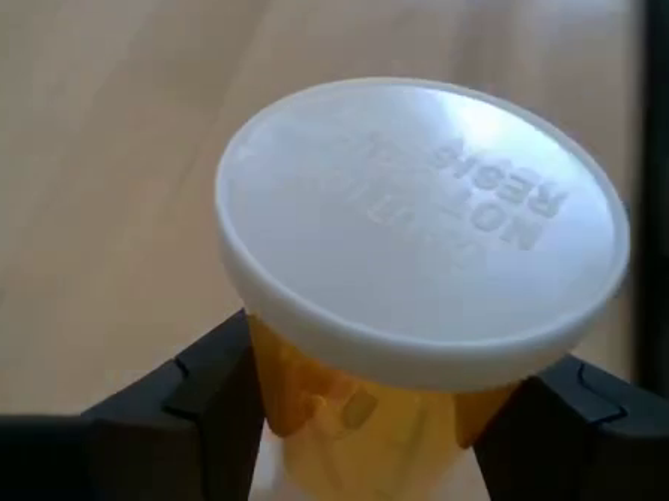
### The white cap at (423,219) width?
It's about 5.0 cm across.

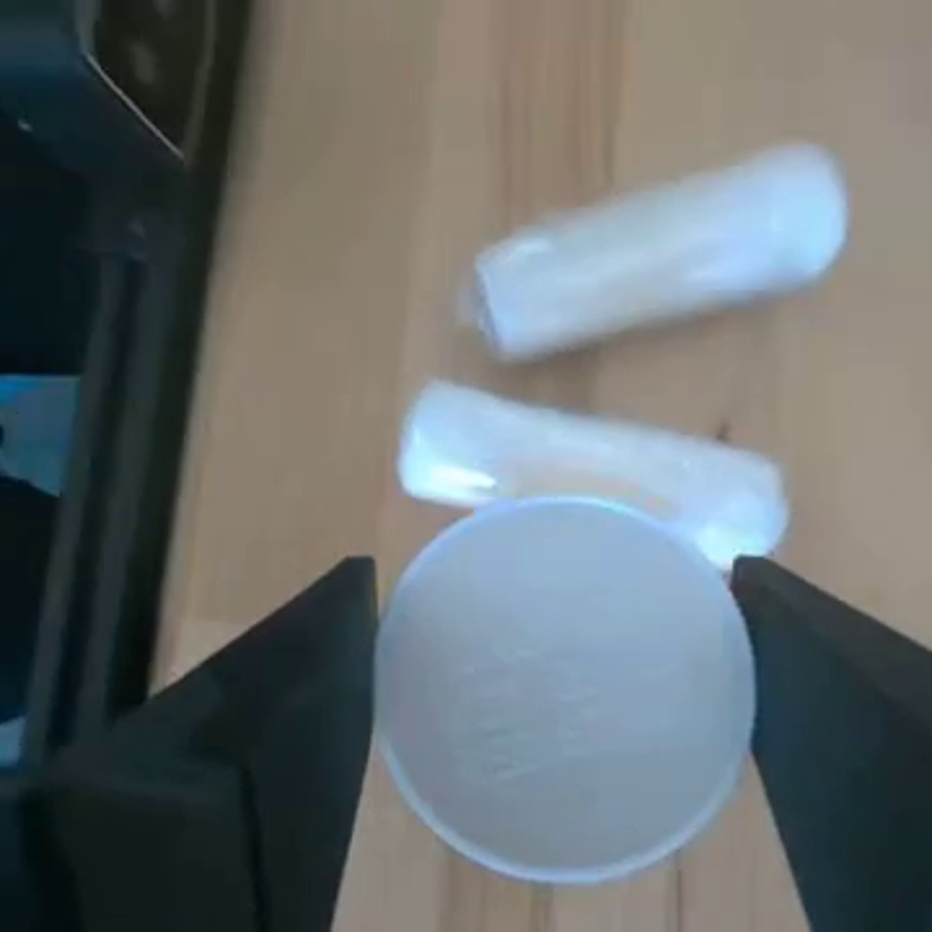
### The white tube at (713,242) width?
It's about 2.8 cm across.

